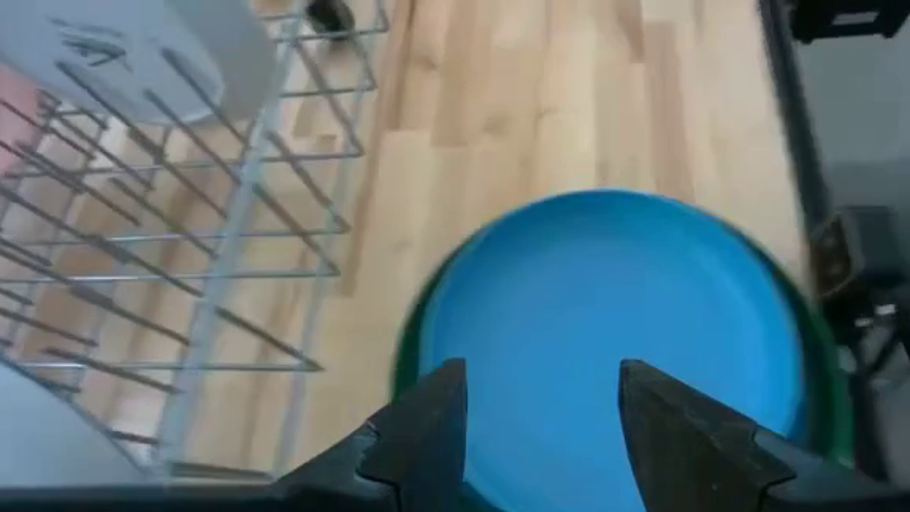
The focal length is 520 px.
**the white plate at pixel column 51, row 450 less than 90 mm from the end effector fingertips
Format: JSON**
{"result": false}

